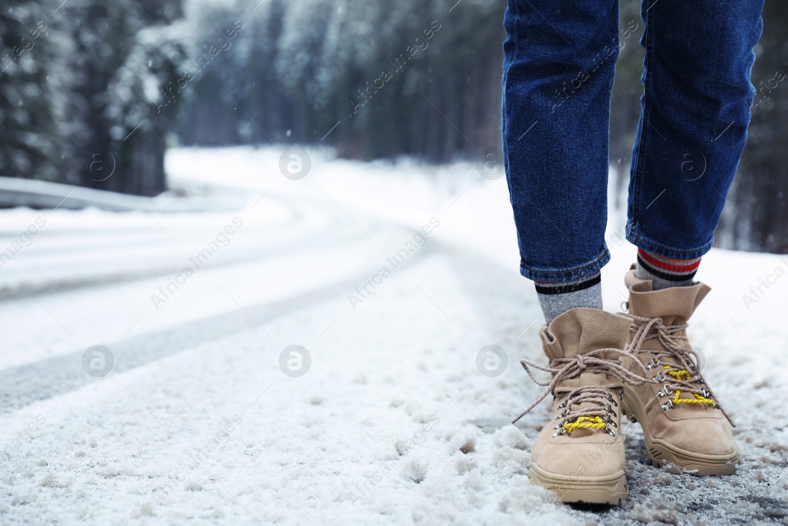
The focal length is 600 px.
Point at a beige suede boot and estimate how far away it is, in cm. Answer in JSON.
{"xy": [677, 383], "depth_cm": 68.2}
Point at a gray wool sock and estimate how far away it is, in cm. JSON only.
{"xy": [569, 296], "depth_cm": 65.3}
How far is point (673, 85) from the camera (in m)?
0.694
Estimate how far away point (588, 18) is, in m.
0.617
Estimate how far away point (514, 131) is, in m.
0.638
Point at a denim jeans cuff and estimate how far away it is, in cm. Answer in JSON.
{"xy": [567, 272], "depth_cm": 64.1}
